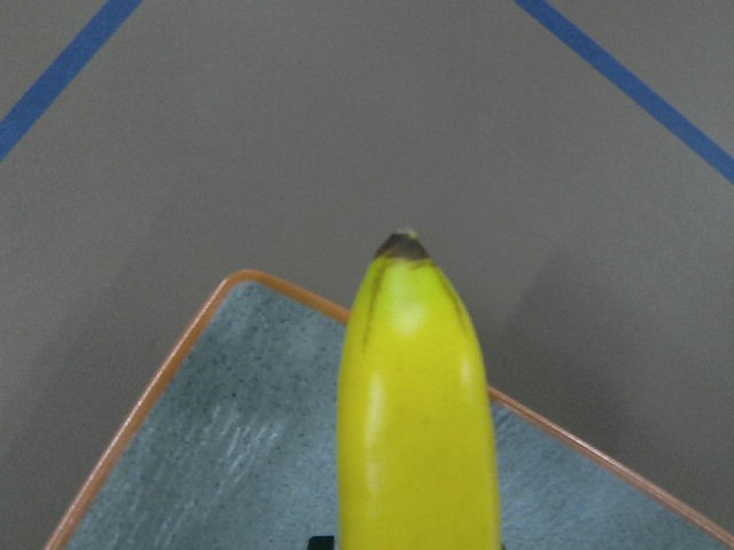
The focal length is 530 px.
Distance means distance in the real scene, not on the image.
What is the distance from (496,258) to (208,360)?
131 millimetres

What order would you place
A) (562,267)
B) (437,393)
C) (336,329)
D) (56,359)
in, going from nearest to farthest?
(437,393) < (336,329) < (56,359) < (562,267)

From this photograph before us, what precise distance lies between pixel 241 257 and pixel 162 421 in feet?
0.263

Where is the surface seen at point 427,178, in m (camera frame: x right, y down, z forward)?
(0.026, -0.043, 0.229)

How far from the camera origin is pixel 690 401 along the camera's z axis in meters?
0.238

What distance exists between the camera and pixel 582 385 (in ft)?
0.760

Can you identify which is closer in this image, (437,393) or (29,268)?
(437,393)

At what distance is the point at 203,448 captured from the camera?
0.163 m

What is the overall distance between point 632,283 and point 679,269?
0.079ft

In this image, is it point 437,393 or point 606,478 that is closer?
point 437,393

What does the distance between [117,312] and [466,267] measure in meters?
0.143

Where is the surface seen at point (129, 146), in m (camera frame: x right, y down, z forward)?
(-0.096, -0.053, 0.214)

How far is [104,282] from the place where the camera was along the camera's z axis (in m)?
0.210

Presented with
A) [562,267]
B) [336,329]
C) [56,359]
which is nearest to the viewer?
[336,329]

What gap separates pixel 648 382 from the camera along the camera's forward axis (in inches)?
9.27

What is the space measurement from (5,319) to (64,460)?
59 millimetres

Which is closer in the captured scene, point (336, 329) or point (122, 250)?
point (336, 329)

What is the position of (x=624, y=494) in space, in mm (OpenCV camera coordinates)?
(83, 70, 171)

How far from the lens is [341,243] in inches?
8.75

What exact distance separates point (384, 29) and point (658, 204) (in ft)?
0.478

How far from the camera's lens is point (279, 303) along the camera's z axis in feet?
0.509

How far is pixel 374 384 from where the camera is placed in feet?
0.416

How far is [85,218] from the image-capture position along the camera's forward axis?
0.691ft
